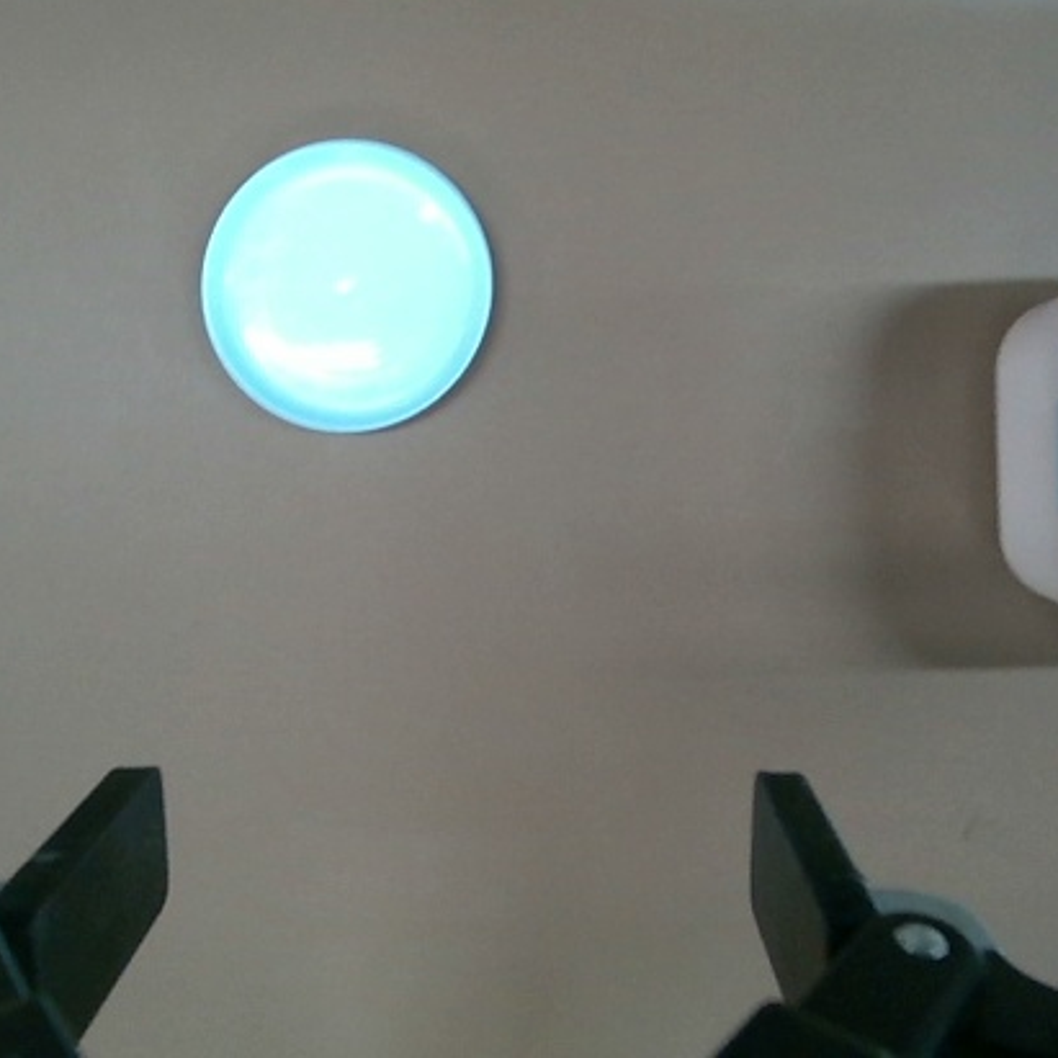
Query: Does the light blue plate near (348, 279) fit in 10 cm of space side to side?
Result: no
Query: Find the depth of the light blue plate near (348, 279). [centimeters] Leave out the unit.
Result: 65.3
